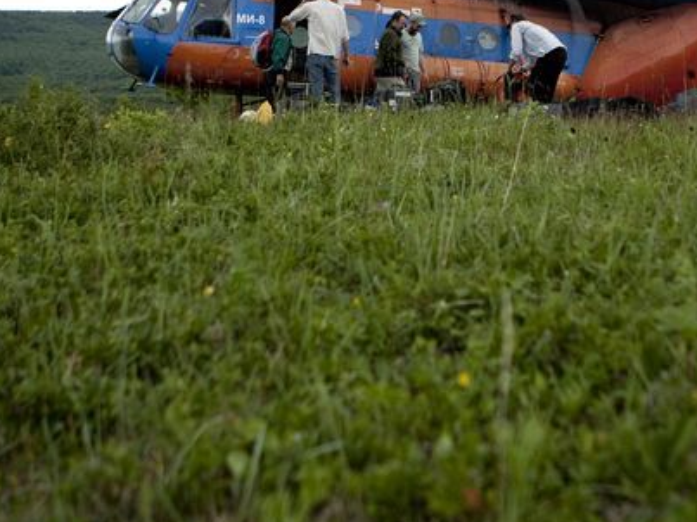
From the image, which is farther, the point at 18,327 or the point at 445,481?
the point at 18,327

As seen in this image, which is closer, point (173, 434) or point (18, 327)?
point (173, 434)

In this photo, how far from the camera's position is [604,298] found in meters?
3.10

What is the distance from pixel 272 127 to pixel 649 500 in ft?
18.9

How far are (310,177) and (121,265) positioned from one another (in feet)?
5.23

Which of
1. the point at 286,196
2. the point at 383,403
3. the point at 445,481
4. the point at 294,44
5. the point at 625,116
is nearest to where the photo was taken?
the point at 445,481

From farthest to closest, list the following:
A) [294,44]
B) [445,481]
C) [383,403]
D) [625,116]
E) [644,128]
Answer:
[294,44]
[625,116]
[644,128]
[383,403]
[445,481]

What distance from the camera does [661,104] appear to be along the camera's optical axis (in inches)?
467

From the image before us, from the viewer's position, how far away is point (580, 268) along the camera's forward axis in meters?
3.35

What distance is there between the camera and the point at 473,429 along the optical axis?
7.96 feet

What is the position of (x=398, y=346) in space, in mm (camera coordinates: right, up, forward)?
(232, -360, 3074)

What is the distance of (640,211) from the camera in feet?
13.0

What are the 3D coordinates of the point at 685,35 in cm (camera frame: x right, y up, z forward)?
(613, 409, 1157)

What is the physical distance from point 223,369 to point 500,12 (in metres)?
10.4

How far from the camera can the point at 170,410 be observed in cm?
271

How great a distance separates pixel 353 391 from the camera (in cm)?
270

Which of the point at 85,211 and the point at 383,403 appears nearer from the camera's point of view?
the point at 383,403

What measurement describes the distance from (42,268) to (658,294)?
329 cm

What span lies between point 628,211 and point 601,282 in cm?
96

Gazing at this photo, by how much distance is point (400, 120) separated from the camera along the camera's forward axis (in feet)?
25.5

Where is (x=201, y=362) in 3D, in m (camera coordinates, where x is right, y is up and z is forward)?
(-0.60, -0.41, 3.17)

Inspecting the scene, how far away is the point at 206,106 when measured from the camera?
979 cm

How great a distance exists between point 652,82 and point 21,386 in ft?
38.5
